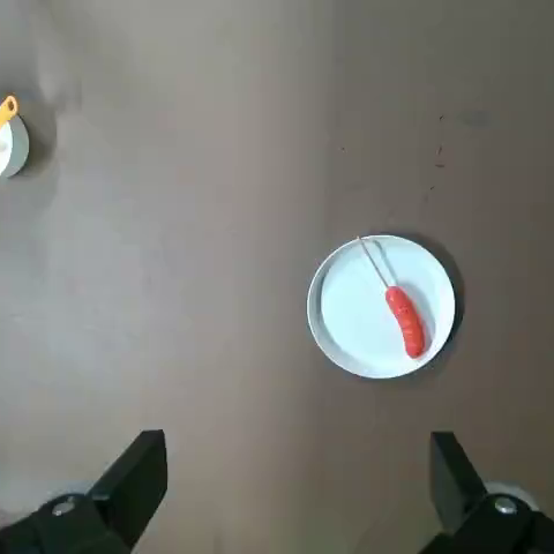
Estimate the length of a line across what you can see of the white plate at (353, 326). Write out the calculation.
True size: about 18.4 cm
Edges: (307, 307), (455, 307)
Size in pixels = 455 - 307 = 148 px
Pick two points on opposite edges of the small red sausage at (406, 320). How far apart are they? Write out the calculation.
True size: about 9.4 cm
Edges: (393, 286), (421, 355)
Size in pixels = sqrt((421 - 393)^2 + (355 - 286)^2) = 74 px
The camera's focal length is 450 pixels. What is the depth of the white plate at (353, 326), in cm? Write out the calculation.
Distance = focal length * true size / size in pixels = 450 * 18.4 / 148 = 55.9 cm
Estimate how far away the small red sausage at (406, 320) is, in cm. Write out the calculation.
Distance = focal length * true size / size in pixels = 450 * 9.4 / 74 = 57.2 cm
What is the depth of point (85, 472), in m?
0.650
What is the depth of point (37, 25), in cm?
55.3
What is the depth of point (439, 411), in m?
0.590
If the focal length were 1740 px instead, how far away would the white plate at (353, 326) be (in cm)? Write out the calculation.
Distance = focal length * true size / size in pixels = 1740 * 18.4 / 148 = 216.3 cm
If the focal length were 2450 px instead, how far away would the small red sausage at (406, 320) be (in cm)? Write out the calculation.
Distance = focal length * true size / size in pixels = 2450 * 9.4 / 74 = 311.2 cm
